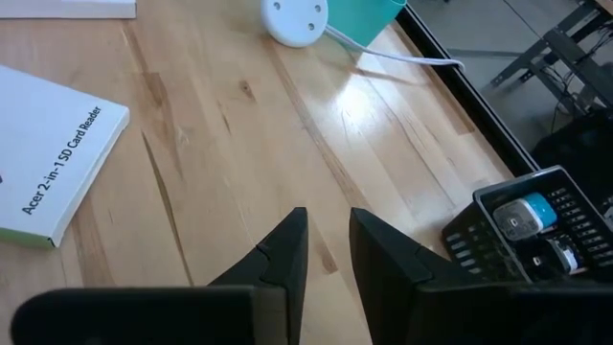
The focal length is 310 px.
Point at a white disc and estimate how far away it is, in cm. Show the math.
Position in the image: (294, 18)
Edge pixels: (263, 23), (326, 23)
Size in the image = 326 - 263 = 63 px
True size ≈ 6.3 cm
Depth = focal length × true size / size in the image = 310 × 6.3 / 63 = 31.0 cm
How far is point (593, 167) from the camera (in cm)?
200.4
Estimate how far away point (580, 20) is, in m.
2.26
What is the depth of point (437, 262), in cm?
6.8
